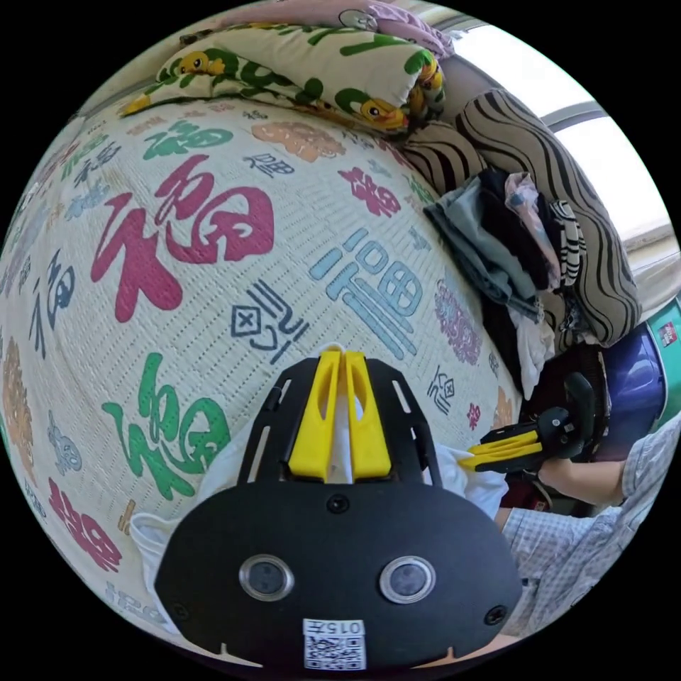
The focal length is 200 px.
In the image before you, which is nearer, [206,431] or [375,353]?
[206,431]

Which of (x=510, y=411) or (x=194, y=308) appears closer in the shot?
(x=194, y=308)

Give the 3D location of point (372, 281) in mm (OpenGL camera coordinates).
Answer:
(32, 70, -205)

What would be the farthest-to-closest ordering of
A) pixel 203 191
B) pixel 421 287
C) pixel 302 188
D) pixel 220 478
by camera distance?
pixel 421 287 → pixel 302 188 → pixel 203 191 → pixel 220 478

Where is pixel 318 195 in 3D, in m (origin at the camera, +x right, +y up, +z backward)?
(-0.029, 0.182, -0.197)

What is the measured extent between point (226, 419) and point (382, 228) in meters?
0.276

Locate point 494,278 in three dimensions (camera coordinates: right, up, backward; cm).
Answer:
(27.3, 12.5, -28.5)

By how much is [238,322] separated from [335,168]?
0.908 feet

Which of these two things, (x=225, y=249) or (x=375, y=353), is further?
(x=375, y=353)

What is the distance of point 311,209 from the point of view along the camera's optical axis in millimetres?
188

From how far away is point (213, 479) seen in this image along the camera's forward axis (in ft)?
0.327

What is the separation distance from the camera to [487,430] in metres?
0.280

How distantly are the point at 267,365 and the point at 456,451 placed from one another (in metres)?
0.256

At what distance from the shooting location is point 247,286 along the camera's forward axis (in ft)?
0.464

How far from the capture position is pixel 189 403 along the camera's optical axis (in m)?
0.106

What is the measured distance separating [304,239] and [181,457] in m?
0.209

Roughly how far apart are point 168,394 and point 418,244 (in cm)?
34.7

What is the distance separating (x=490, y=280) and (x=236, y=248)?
1.277ft

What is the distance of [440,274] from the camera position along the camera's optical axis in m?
0.284

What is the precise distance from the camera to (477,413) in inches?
10.45

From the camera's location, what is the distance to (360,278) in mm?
197

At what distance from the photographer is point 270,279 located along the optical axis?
15.2 cm

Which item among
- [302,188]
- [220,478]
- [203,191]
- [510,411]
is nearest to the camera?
[220,478]
